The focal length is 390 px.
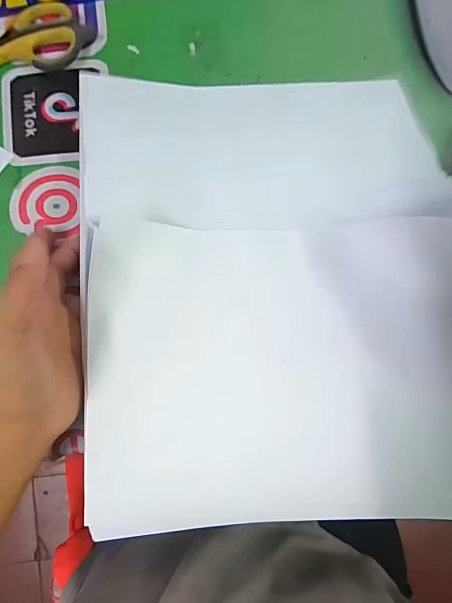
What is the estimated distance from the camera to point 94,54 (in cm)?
37.8

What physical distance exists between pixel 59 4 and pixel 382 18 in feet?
0.943

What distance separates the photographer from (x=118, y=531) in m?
0.243

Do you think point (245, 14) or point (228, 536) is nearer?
point (228, 536)

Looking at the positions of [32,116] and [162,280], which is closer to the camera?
[162,280]

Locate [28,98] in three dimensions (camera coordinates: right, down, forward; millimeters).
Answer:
(-175, -170, 361)

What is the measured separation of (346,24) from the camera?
401 millimetres

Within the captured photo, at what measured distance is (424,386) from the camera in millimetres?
275

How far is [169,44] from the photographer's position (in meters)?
0.388

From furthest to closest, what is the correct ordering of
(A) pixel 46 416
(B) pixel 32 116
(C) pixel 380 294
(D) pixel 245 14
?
(D) pixel 245 14 > (B) pixel 32 116 > (C) pixel 380 294 > (A) pixel 46 416

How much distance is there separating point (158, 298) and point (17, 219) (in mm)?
144

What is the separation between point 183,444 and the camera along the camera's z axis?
27.8cm

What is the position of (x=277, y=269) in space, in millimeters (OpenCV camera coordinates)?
(37, -19, 304)

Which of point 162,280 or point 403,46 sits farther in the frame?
point 403,46

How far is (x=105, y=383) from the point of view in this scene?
263 millimetres

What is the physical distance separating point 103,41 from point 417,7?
0.287 metres

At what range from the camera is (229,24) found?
0.393 meters

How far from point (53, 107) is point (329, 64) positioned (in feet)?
0.804

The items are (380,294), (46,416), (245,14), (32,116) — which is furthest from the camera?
(245,14)

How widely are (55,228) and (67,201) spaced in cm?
2.6

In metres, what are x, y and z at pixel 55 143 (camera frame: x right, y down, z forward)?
(-0.148, -0.129, 0.350)

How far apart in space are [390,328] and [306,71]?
244 mm

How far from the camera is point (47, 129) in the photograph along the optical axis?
1.163 feet
